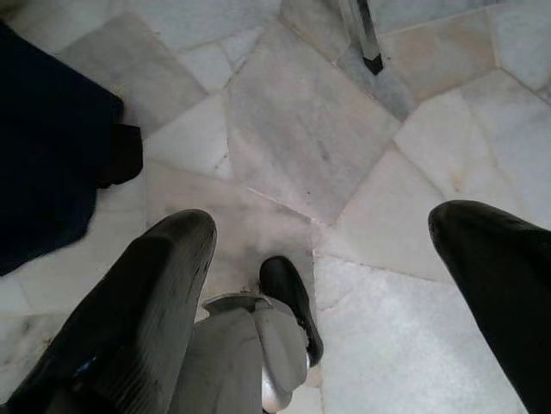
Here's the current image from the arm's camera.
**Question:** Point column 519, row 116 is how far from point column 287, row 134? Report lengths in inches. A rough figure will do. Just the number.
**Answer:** 16

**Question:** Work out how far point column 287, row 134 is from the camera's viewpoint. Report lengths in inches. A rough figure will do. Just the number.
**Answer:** 25

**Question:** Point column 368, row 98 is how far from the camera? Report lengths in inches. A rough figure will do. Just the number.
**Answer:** 24

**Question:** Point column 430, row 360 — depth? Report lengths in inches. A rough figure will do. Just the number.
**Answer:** 24

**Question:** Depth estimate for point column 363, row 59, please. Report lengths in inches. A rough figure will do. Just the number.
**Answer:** 24

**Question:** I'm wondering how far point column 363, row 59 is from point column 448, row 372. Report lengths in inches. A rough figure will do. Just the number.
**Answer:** 22

